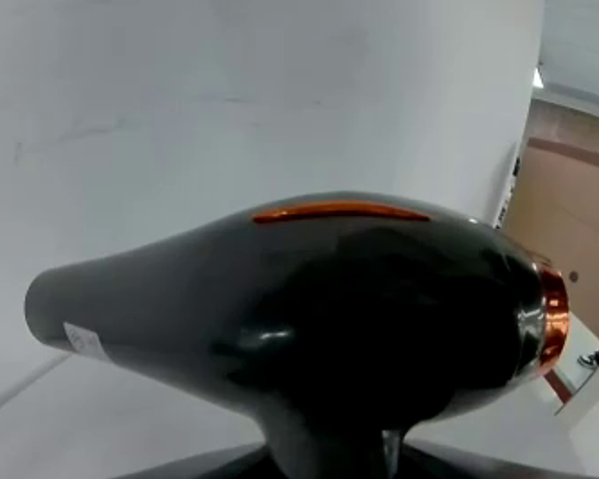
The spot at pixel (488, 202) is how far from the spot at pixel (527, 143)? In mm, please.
420mm
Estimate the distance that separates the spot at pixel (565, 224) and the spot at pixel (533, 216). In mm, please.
181mm
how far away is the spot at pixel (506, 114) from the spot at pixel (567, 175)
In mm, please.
372mm
